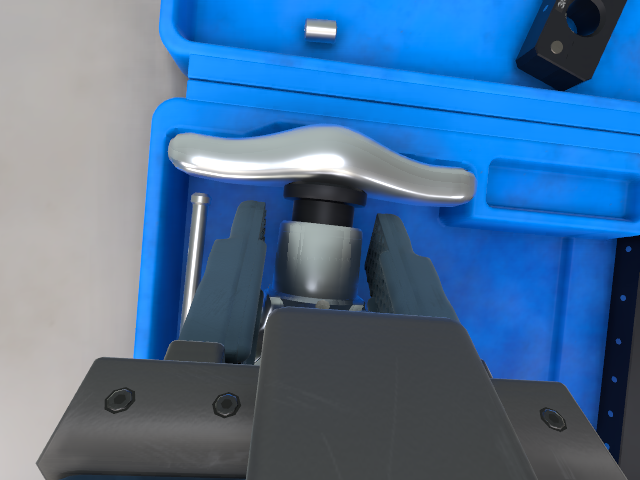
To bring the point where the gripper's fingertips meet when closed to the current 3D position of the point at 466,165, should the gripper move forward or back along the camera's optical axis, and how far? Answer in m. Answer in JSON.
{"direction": "forward", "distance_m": 0.027}

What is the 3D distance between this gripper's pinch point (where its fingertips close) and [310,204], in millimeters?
22

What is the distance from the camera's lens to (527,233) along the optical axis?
8.62 inches

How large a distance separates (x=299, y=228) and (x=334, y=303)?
0.101 feet

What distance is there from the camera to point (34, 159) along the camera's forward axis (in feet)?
0.66

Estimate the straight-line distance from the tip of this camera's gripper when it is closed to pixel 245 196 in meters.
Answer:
0.06

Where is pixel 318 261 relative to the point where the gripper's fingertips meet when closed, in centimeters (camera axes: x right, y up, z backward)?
(0.0, -1.0, 2.2)

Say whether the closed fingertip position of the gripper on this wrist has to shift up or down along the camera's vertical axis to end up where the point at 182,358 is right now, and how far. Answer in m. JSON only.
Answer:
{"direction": "down", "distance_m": 0.028}

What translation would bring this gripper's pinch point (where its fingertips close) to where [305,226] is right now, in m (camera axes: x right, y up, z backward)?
(-0.005, 0.003, 0.021)

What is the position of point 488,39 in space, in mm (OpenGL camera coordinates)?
(93, 111, -205)

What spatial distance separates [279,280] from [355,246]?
3.2 centimetres

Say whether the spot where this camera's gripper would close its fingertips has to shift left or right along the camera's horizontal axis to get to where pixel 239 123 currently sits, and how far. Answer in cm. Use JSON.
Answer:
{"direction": "left", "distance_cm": 3.7}

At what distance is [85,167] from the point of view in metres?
0.20

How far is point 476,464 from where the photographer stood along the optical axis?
3.9cm

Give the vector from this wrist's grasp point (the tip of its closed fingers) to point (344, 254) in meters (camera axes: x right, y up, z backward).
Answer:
(0.010, -0.007, 0.019)

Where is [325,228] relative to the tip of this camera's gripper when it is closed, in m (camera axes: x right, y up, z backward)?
(0.003, 0.002, 0.022)

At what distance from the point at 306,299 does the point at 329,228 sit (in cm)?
2.7

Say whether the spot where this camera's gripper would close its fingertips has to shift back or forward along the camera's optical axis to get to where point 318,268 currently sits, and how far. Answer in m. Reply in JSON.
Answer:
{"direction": "back", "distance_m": 0.022}

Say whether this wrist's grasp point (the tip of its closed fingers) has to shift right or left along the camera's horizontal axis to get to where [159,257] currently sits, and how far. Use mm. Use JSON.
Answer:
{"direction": "left", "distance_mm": 74}

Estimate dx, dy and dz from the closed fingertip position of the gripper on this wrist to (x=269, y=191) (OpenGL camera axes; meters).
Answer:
(-0.027, 0.025, -0.046)
